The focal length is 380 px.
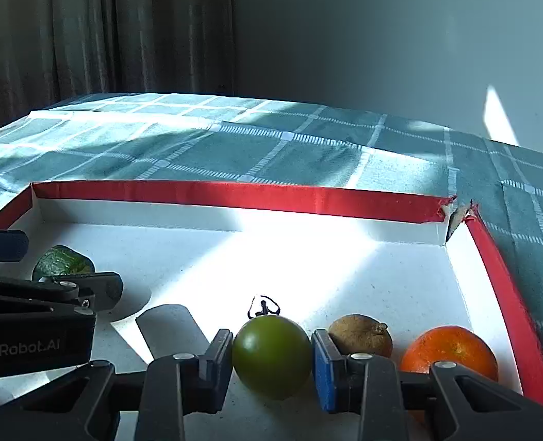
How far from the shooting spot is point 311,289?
0.705ft

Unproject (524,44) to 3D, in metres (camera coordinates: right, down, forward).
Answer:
(0.613, -0.446, 0.723)

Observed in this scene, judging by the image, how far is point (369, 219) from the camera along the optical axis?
0.248m

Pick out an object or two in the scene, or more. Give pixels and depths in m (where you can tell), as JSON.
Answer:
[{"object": "orange", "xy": [449, 352]}, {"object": "green tomato", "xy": [272, 356], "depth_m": 0.125}, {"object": "red-rimmed white tray", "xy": [256, 194], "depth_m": 0.252}, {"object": "brown fruit", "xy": [361, 334], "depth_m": 0.156}]

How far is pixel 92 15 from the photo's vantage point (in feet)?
2.642

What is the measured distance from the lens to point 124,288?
0.212 m

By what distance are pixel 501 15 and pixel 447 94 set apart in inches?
10.77

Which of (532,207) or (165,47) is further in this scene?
(165,47)

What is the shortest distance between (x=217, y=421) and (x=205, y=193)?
15.2cm

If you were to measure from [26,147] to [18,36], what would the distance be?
57.6 cm

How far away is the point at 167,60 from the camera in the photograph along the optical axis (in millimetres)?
1120

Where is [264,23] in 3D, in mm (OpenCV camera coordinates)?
(-24, -650, 1156)

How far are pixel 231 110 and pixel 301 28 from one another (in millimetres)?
728

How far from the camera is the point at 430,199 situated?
9.45 inches

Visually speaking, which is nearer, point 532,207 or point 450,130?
point 532,207

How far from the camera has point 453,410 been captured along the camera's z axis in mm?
63

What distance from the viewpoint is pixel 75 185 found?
264mm

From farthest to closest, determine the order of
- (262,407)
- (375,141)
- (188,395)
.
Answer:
(375,141)
(262,407)
(188,395)
